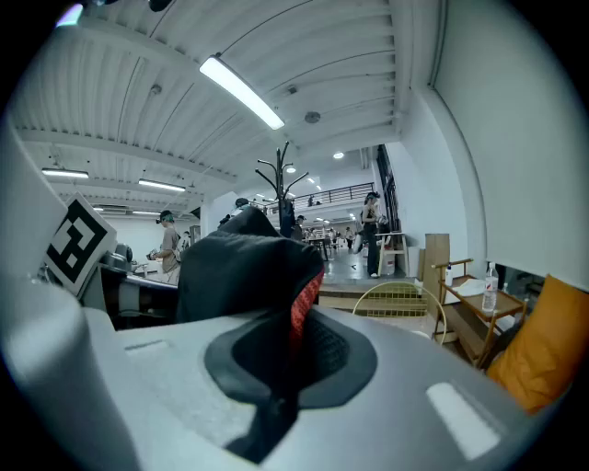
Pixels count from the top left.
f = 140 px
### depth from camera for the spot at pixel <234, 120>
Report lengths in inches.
About 65.9 in.

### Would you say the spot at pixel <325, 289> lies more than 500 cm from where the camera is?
no

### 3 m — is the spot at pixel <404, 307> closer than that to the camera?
yes

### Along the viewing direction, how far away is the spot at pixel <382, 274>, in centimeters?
Looks like 225.1 cm.

